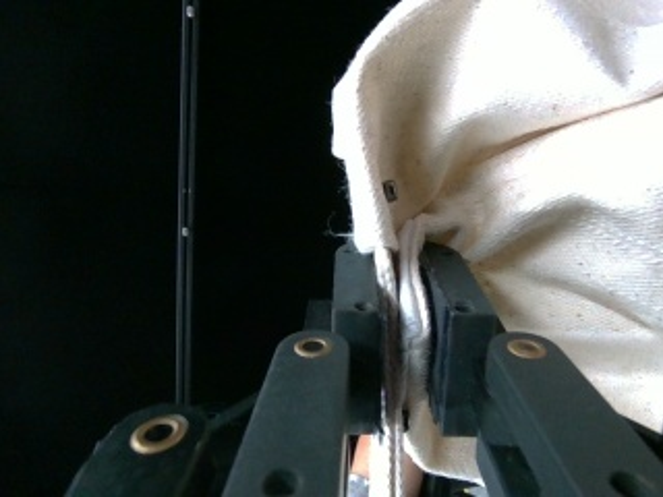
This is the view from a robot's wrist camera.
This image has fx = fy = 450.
By my estimate, the point at column 1, row 172 is 1.1 meters from the camera.
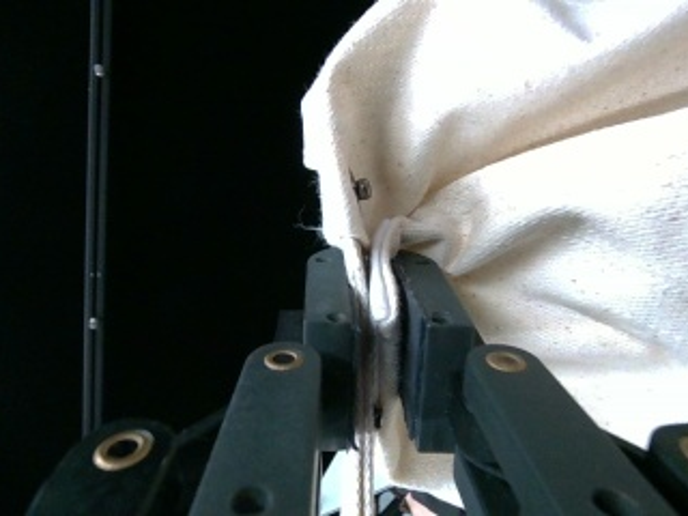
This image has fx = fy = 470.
By my estimate, the point at column 78, row 308 is 1.0 meters from the camera.
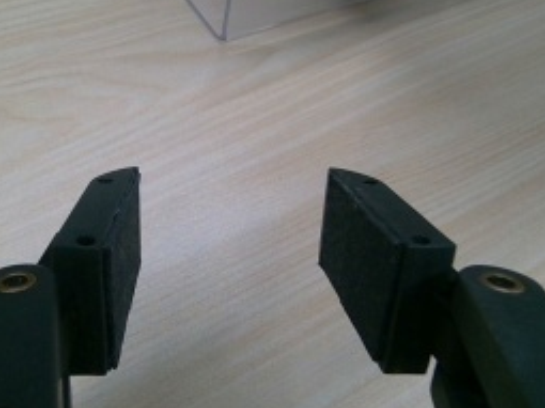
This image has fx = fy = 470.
By my estimate, the point at column 240, row 103 is 0.2 meters from the camera.
